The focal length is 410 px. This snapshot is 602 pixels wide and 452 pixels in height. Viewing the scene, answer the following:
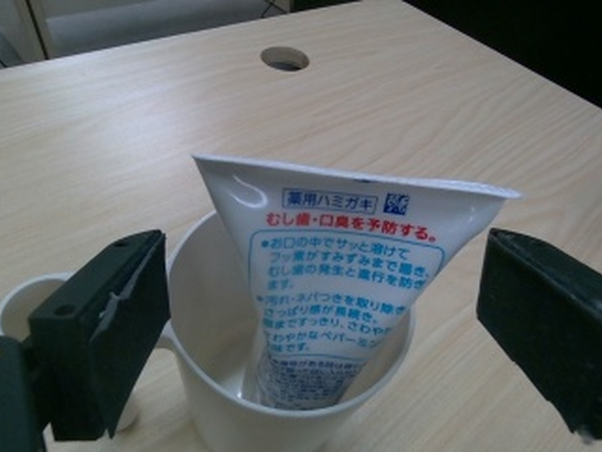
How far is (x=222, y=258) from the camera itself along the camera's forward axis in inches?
5.91

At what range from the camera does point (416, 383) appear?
0.692ft

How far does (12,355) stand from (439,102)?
0.404 meters

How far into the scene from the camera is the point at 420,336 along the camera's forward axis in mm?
229

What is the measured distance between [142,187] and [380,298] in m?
0.221

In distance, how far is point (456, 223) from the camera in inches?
3.26

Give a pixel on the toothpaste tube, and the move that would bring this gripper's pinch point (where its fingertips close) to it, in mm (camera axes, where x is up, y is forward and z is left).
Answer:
(335,274), offset (-4, -23, -2)

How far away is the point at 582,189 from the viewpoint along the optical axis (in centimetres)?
34.1

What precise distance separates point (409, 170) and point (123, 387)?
286 mm

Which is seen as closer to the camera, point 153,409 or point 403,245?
point 403,245

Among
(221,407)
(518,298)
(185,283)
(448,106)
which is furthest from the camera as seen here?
(448,106)

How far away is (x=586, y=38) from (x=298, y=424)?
851mm

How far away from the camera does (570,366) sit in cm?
7.2

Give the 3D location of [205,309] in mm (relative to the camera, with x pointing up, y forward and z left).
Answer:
(-34, 162, 38)

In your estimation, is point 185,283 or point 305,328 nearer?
point 305,328

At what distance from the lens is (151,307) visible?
0.281 feet

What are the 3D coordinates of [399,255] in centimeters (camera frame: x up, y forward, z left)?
(-0.6, 8.7, -2.1)

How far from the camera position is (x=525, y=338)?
0.084m
